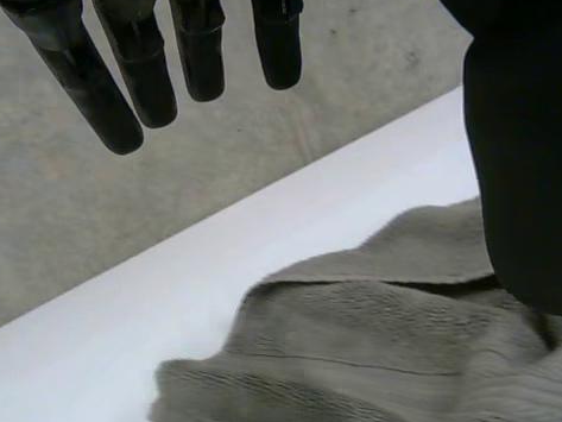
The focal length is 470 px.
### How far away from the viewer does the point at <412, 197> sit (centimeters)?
The camera is 50.2 cm from the point at <412, 197>.

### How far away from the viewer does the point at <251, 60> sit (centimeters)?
The camera is 62.7 cm from the point at <251, 60>.

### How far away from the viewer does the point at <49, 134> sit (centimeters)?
The camera is 56.0 cm from the point at <49, 134>.

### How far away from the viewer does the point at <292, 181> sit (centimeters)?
The camera is 65.8 cm from the point at <292, 181>.

